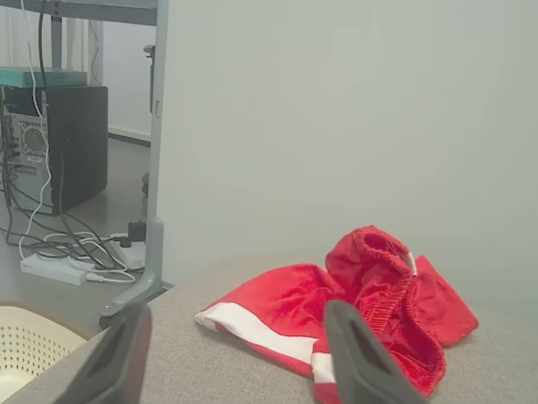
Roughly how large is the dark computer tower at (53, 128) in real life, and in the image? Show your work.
True span ≈ 41.9 cm
Endpoints: (53, 87), (54, 200)
Span in pixels = √((54 − 53)² + (200 − 87)²) = 113 px
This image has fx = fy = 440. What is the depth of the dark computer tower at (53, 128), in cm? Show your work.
Distance from the camera = focal length × true span ÷ span in pixels = 440 × 41.9 ÷ 113 = 163.2 cm
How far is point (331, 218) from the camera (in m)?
0.880
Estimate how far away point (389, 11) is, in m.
0.727
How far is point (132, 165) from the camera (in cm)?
248.8
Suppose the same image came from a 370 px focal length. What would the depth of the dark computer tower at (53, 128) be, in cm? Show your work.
Distance from the camera = focal length × true span ÷ span in pixels = 370 × 41.9 ÷ 113 = 137.2 cm
